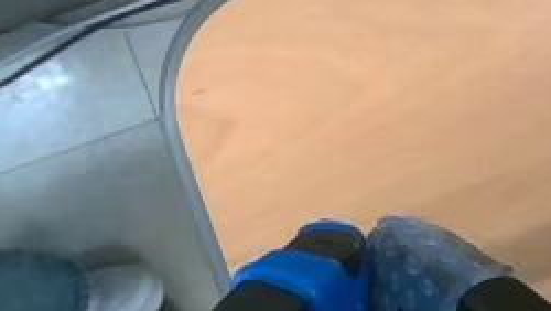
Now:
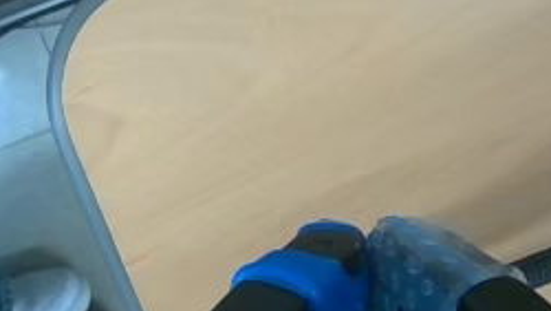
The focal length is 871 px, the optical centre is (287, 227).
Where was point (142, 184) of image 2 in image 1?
[248, 186]
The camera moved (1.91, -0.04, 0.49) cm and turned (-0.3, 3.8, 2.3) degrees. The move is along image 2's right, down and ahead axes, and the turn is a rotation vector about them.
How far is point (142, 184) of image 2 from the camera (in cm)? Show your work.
In image 1: (248, 186)
Lens distortion: small
Without the rotation = (248, 186) rotated by (0.3, -3.8, -2.3) degrees = (188, 184)
Disparity in x = 188 - 142 = 46 px
Pixels from centre = 188 - 287 = -99 px
Depth = (focal length * move right - pixels from centre * move ahead) / disparity = (871 * 1.91 - (-99) * 0.49) / 46 = (1663.61 - (-48.51)) / 46 = 1712.12 / 46 = 37.2 cm
